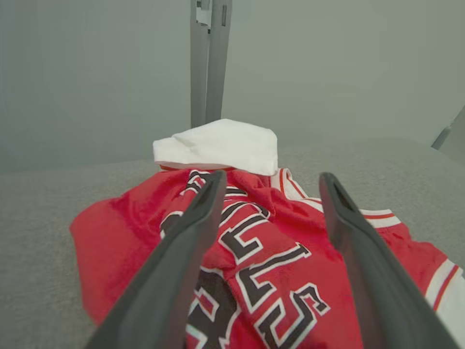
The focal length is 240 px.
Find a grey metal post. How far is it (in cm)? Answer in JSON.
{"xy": [209, 62], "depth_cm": 49.9}
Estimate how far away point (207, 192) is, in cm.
9.3
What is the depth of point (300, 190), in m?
0.251
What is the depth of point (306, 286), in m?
0.143
